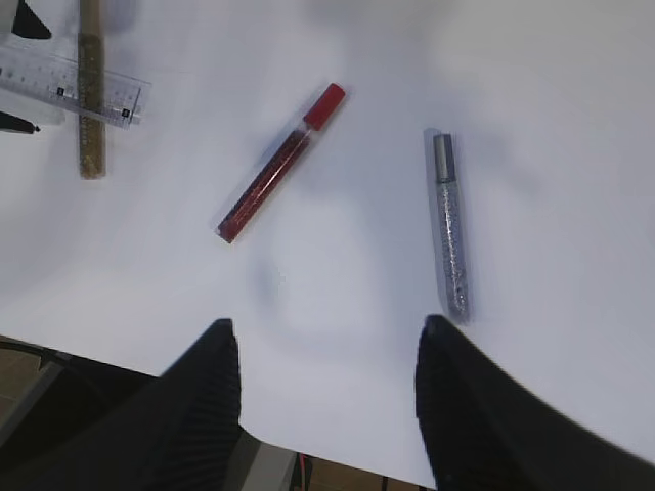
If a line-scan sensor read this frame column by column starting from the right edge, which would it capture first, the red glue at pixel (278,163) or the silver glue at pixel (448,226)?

the silver glue

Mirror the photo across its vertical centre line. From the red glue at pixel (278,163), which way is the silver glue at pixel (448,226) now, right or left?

left

